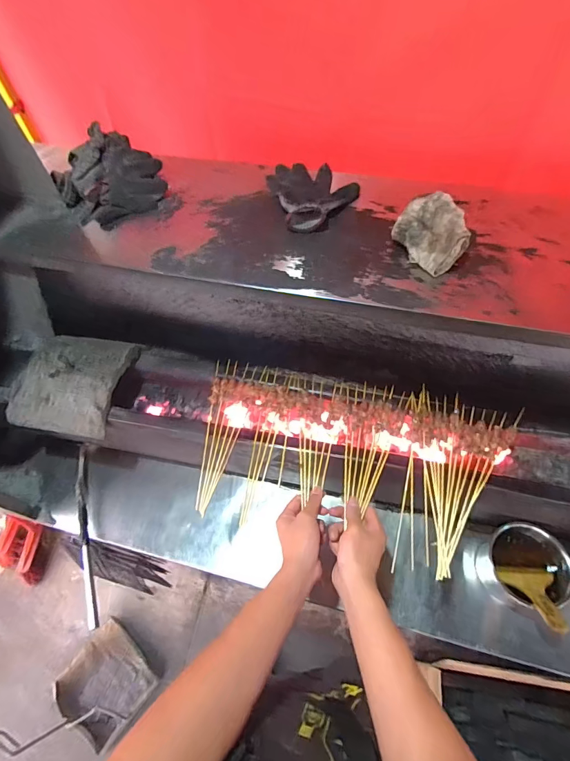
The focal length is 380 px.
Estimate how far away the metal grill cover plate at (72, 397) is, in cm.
78.8
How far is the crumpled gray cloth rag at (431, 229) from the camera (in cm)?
59.6
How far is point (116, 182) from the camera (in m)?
0.692
